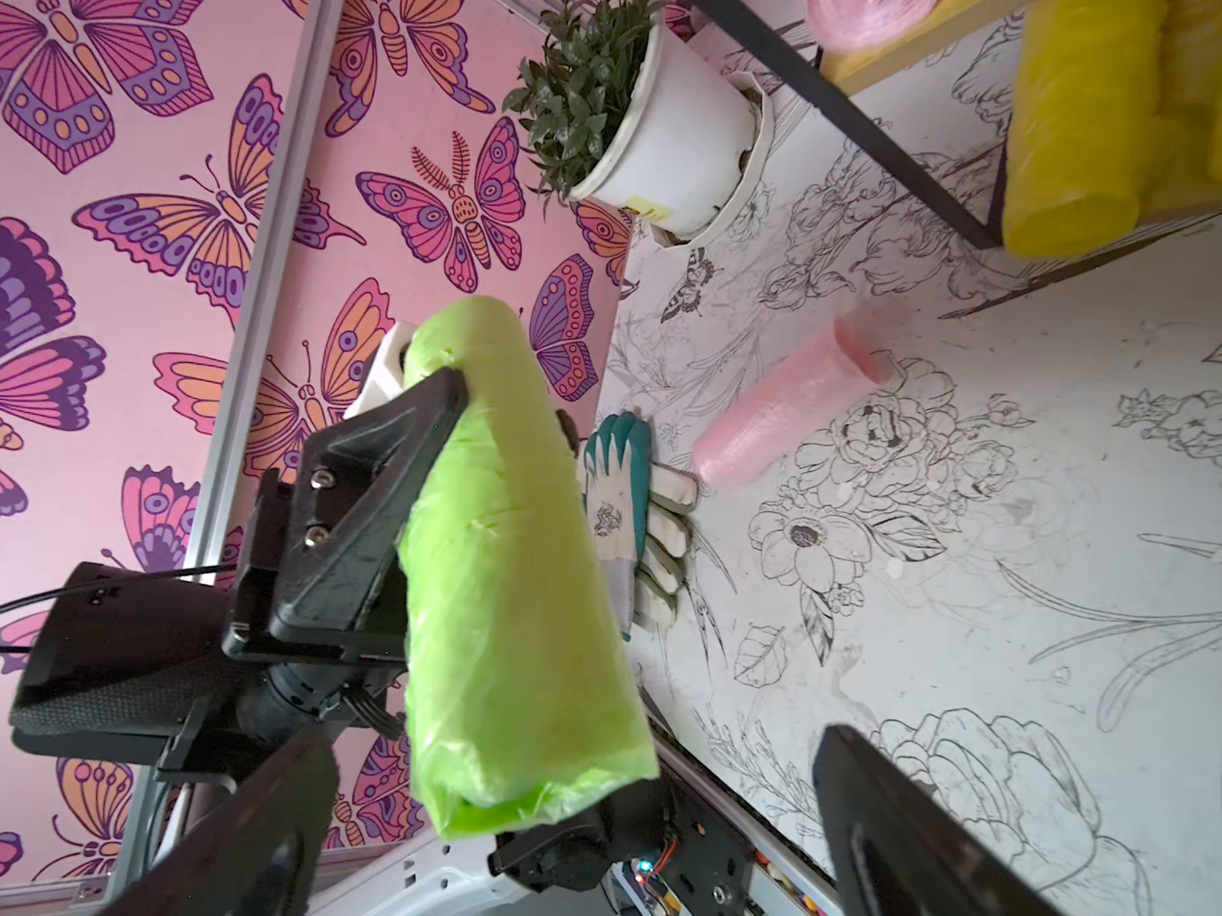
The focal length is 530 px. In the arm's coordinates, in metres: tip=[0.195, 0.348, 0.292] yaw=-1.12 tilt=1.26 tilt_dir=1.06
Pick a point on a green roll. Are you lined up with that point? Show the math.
Green roll: at (515, 568)
Where the gripper would land if it went straight down: (1163, 742)
Error right in the picture ≈ -0.017 m
Error up in the picture ≈ 0.035 m
Picture right, in the arm's axes = (cos(yaw), sin(yaw)) = (cos(-1.12), sin(-1.12)) = (0.436, -0.900)
Picture up, in the arm's axes = (-sin(yaw), cos(yaw)) = (0.900, 0.436)
Move = error right · picture right + error up · picture up = -0.017 · (0.436, -0.900) + 0.035 · (0.900, 0.436) = (0.024, 0.031) m
New position = tip + move = (0.195, 0.348) + (0.024, 0.031) = (0.219, 0.379) m
Distance to move = √(0.024² + 0.031²) = 0.039 m
Lined up (within 0.02 m)? 0.039 ≥ 0.02, so no
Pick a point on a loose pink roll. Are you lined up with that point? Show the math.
Loose pink roll: at (785, 414)
Where the gripper would land if it went straight down: (1163, 742)
Error right in the picture ≈ -0.115 m
Error up in the picture ≈ 0.188 m
Picture right, in the arm's axes = (cos(yaw), sin(yaw)) = (cos(-1.12), sin(-1.12)) = (0.436, -0.900)
Picture up, in the arm's axes = (-sin(yaw), cos(yaw)) = (0.900, 0.436)
Move = error right · picture right + error up · picture up = -0.115 · (0.436, -0.900) + 0.188 · (0.900, 0.436) = (0.119, 0.185) m
New position = tip + move = (0.195, 0.348) + (0.119, 0.185) = (0.314, 0.533) m
Distance to move = √(0.119² + 0.185²) = 0.220 m
Lined up (within 0.02 m)? 0.220 ≥ 0.02, so no
